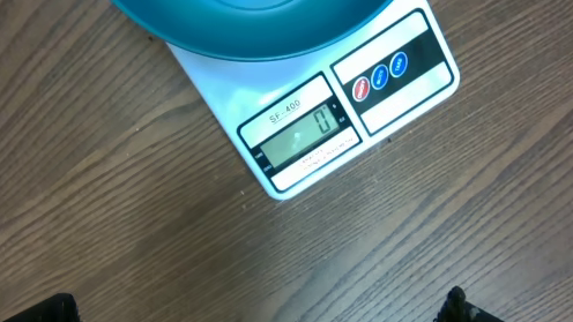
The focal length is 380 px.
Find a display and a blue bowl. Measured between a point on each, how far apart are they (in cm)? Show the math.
Display: pixel (311, 129), depth ≈ 25.2 cm
Blue bowl: pixel (233, 16), depth ≈ 23.1 cm
Difference across the image ≈ 8.4 cm
Depth difference = 25.2 - 23.1 = 2.1 cm
Straight-line distance = √(difference across the image² + depth difference²) = √(8.4² + 2.1²) = 8.7 cm
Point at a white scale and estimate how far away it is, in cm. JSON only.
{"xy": [307, 107], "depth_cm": 24.8}
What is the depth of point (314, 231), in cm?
28.4
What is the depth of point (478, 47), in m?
0.26
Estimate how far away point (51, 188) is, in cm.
27.5
